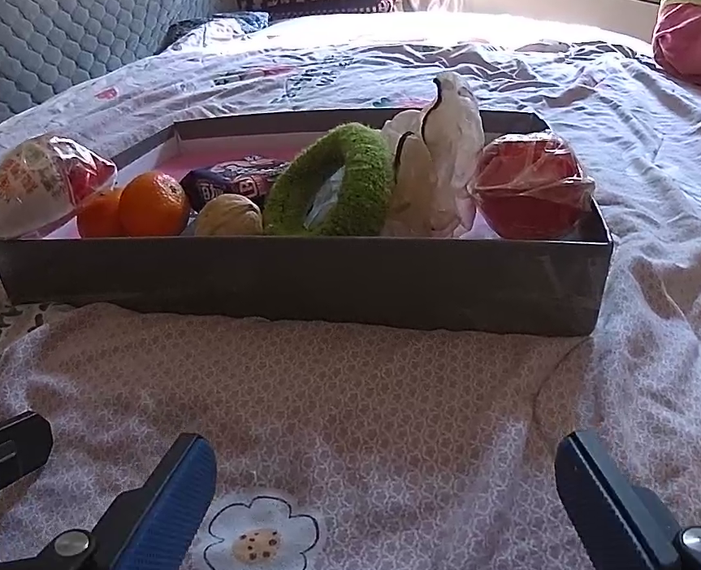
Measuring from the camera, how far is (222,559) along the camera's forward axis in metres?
0.115

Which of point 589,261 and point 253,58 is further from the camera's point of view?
point 253,58

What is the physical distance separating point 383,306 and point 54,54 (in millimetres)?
1049

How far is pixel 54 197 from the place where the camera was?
210 mm

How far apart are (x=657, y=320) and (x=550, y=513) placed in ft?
0.359

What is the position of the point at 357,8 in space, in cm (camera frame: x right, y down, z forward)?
(1.1, -108.6, 175.2)

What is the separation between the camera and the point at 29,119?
588mm

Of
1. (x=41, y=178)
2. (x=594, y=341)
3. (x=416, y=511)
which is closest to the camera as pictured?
(x=416, y=511)

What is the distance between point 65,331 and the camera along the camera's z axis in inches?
7.43

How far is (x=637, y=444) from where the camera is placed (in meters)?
0.125

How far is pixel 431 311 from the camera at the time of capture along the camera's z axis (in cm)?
18.2

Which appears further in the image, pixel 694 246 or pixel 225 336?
pixel 694 246

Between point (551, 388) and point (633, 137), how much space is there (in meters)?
0.359

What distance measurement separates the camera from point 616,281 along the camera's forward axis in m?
0.191

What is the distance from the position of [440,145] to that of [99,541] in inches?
7.26

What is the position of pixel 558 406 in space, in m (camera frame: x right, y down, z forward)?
(0.066, 0.038, 0.145)

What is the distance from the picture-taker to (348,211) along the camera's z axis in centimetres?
18.2
